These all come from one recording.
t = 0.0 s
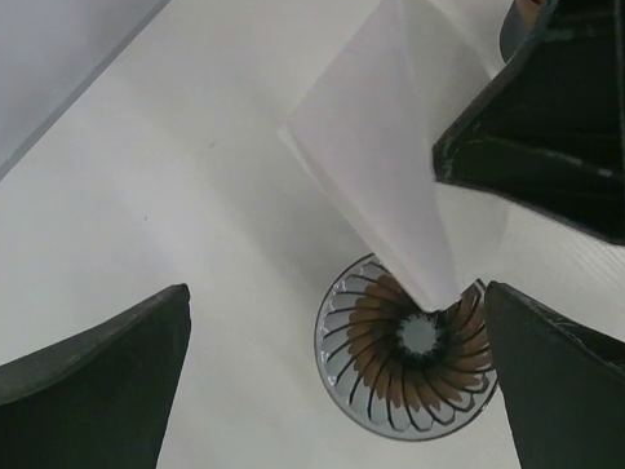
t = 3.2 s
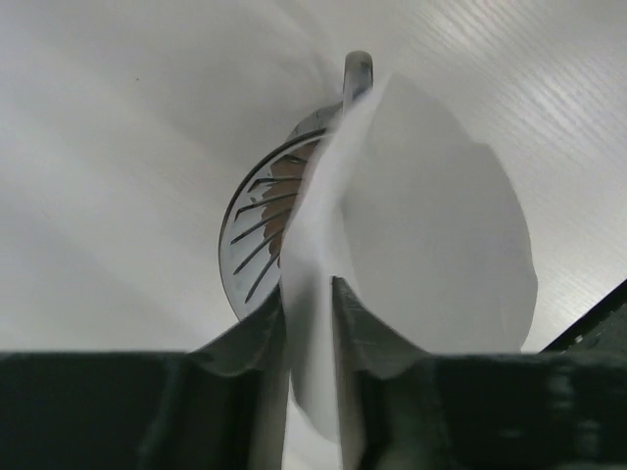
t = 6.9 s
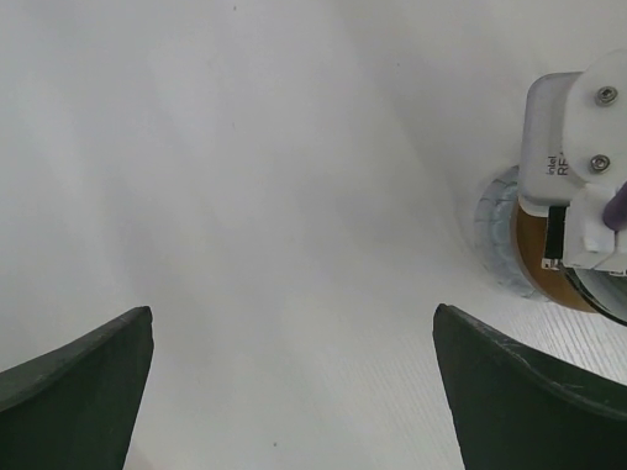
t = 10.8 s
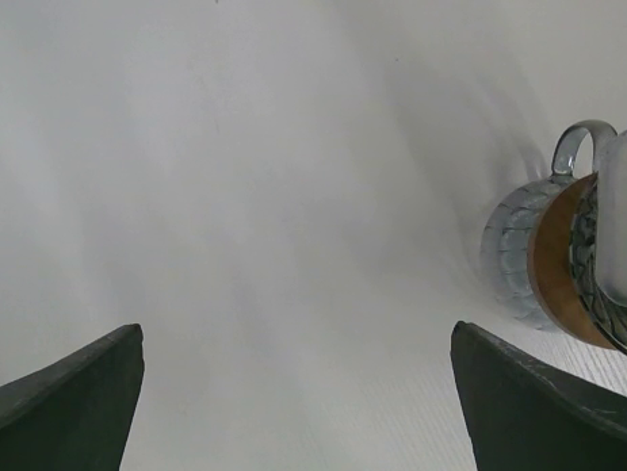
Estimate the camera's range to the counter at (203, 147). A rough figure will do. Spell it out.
sixteen inches
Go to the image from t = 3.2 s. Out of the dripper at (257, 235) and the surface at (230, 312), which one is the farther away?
the surface at (230, 312)
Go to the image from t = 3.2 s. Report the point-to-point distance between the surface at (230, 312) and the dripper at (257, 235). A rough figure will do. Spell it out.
eight inches
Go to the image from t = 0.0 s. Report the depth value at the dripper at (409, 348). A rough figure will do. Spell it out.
fourteen inches
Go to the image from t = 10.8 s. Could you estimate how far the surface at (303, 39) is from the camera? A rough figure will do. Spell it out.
seventeen inches
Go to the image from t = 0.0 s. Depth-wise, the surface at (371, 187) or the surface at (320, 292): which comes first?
the surface at (371, 187)
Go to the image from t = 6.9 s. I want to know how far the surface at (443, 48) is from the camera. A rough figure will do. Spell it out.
sixteen inches
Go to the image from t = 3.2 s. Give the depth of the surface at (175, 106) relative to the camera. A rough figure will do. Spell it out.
twelve inches
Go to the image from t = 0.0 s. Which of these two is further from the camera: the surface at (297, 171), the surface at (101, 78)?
the surface at (101, 78)
